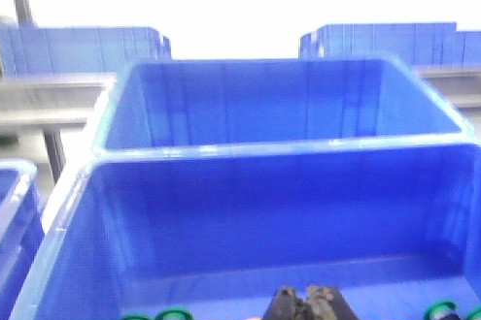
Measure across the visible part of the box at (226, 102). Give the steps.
Physical size ≈ 42.9 cm
Edge pixels: (105, 108), (435, 92)
Size in pixels = √((435 − 105)² + (108 − 92)²) = 330 px
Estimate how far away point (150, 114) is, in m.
0.775
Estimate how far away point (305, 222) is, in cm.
54.9
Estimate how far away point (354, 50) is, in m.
1.507
